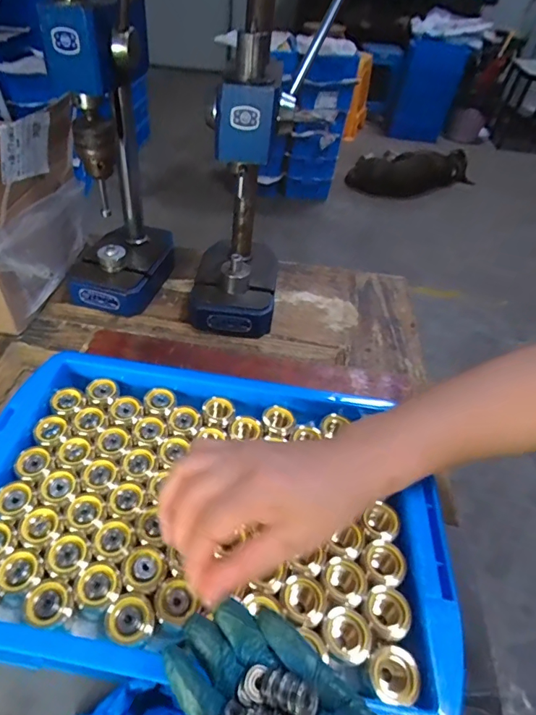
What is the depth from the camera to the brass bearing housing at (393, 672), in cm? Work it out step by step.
Opposite edges: (394, 645), (394, 705)
Real span parallel to the image plane ≈ 3.8 cm
Span in the image = 705 - 645 = 60 px
Focal length ≈ 440 px
Depth = focal length * real span / span in the image = 440 * 3.8 / 60 = 27.9 cm
